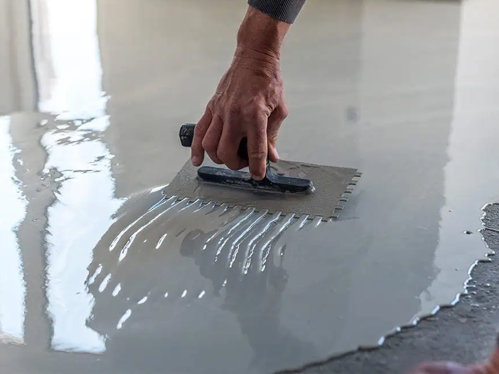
Operator: Not the length, the width: how wide is the black trowel handle near (189, 140), in metres?
Robot: 0.03 metres
Operator: What is the longest dimension of the notched trowel near (271, 189), in metres?
Robot: 0.26 metres
Operator: Distance of the black trowel handle near (189, 140) from the lens, in metres?
Robot: 1.44 metres
